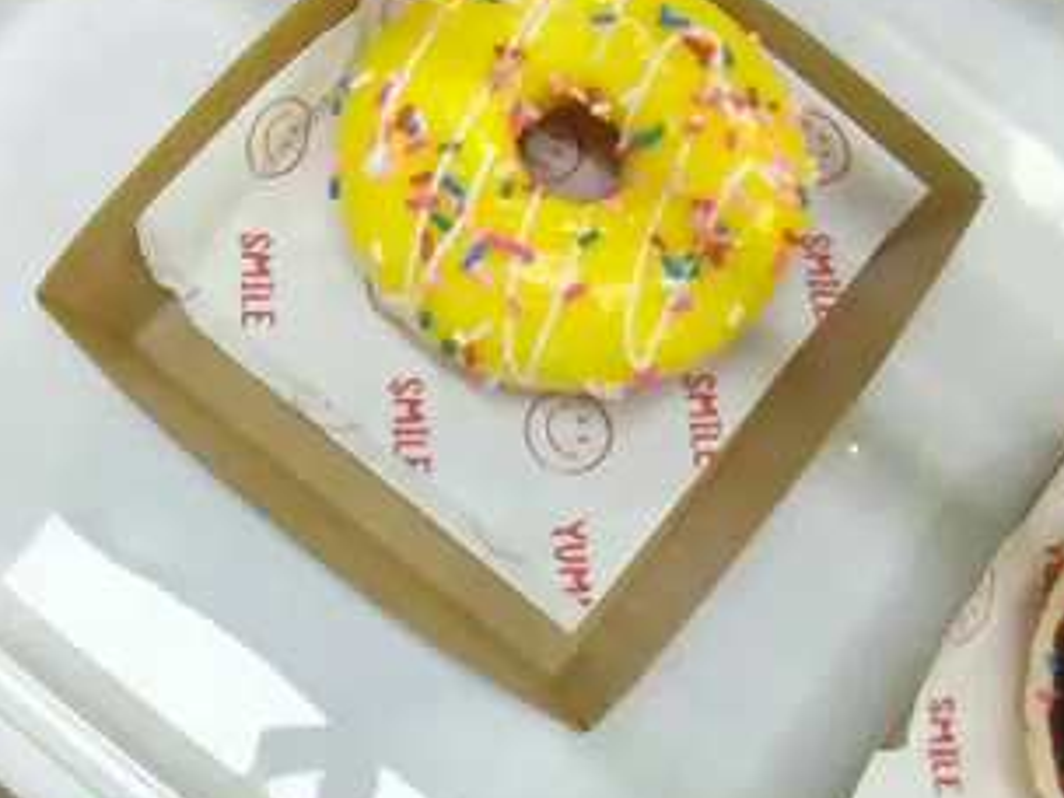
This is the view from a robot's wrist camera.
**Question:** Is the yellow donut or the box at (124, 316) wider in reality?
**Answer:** The box.

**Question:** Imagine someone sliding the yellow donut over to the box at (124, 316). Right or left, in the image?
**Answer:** Left.

